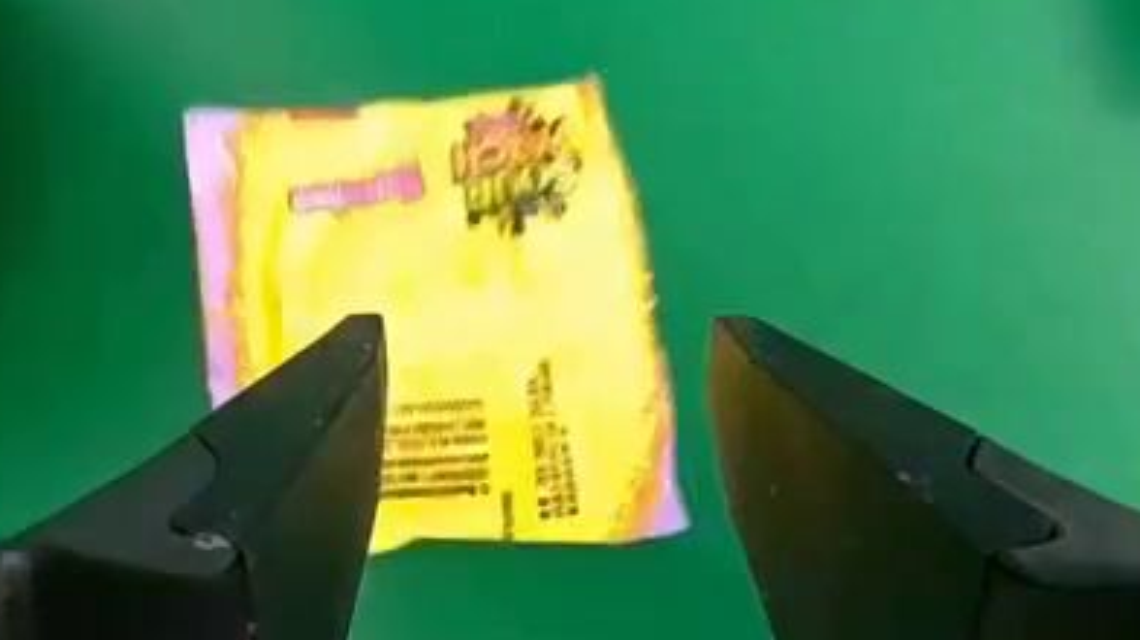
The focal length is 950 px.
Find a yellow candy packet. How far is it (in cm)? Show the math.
Location: (426, 213)
Edge pixels: (207, 345), (653, 304)
Apparent size = √((653 - 207)² + (345 - 304)²) = 448 px
True size ≈ 7.6 cm
Depth = focal length × true size / apparent size = 950 × 7.6 / 448 = 16.1 cm
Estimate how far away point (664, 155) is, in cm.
16.7
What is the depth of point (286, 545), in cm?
7.0
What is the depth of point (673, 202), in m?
0.166
